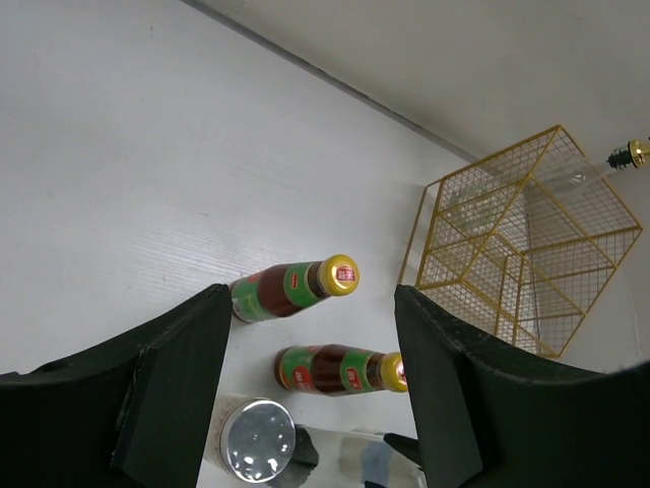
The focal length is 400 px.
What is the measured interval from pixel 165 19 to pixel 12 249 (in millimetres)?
323

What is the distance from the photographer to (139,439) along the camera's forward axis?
77mm

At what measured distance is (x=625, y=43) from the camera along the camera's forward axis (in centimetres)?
55.2

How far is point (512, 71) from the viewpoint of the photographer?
615 millimetres

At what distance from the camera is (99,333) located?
14.68 inches

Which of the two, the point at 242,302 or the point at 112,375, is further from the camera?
the point at 242,302

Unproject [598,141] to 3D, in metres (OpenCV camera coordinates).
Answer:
(0.531, -0.211, 0.771)

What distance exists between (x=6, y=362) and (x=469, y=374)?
1.308 feet

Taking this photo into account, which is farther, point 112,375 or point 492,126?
point 492,126

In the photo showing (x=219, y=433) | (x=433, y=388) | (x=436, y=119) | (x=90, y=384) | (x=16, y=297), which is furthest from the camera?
(x=436, y=119)

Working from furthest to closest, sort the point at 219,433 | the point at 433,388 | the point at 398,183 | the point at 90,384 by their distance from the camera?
the point at 398,183, the point at 219,433, the point at 433,388, the point at 90,384

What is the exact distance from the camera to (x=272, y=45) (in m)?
0.575

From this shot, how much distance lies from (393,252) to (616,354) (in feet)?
1.735

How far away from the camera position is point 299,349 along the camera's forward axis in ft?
1.471

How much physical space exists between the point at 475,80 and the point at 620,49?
0.194 metres

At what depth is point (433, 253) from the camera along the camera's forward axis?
2.149ft

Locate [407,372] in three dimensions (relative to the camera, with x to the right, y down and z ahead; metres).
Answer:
(0.026, 0.040, 0.128)

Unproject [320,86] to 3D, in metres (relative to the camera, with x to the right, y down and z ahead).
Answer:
(-0.012, -0.251, 0.611)

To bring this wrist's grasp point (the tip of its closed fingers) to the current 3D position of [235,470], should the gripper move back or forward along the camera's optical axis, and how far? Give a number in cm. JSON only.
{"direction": "forward", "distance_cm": 12.6}

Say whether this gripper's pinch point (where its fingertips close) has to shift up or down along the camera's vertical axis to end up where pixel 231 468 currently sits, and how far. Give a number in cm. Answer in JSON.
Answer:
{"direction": "down", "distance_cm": 13.6}

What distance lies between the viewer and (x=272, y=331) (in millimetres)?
476

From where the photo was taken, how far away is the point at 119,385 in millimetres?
69

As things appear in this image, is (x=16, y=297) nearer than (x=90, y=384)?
No

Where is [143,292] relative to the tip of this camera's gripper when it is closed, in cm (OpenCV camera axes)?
(-18.2, 2.7, 25.4)

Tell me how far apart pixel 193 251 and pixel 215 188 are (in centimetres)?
8.3

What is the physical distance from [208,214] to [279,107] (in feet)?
0.650

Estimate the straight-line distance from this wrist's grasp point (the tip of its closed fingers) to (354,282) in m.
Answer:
0.174
